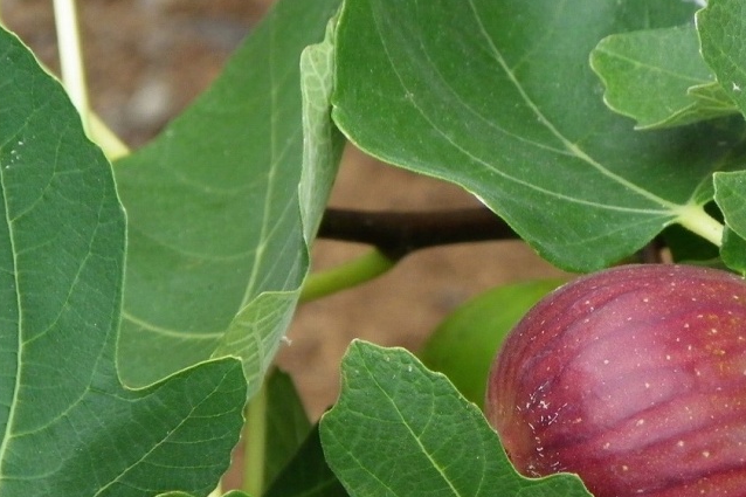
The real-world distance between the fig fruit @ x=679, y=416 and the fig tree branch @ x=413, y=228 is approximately 137 millimetres.
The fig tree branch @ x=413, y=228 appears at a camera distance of 429 millimetres.
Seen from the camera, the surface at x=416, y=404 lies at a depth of 303 millimetres.
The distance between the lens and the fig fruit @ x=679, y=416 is 301 millimetres.
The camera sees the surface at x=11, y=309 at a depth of 313 millimetres.
